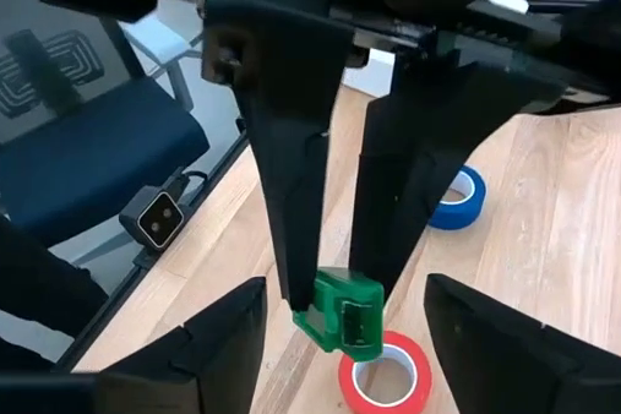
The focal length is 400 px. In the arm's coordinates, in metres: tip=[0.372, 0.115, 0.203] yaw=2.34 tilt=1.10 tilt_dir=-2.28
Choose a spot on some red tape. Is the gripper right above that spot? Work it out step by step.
Red tape: pixel (385, 380)
Spot straight below the gripper: (344, 291)
Gap right in the picture ≈ 0.013 m
Gap up in the picture ≈ 0.048 m, ignoring height (the point only appears below the landing spot because of the viewpoint)
Picture right, in the arm's axes = (cos(yaw), sin(yaw)) = (cos(2.34), sin(2.34)) = (-0.696, 0.718)
Picture up, in the arm's axes = (-sin(yaw), cos(yaw)) = (-0.718, -0.696)
Move = gap right × picture right + gap up × picture up = 0.013 × (-0.696, 0.718) + 0.048 × (-0.718, -0.696) = (-0.044, -0.024) m
New position = tip + move = (0.372, 0.115) + (-0.044, -0.024) = (0.328, 0.091) m
Distance to move = √((-0.044)² + (-0.024)²) = 0.050 m
Lined up (within 0.02 m)? 0.050 ≥ 0.02, so no
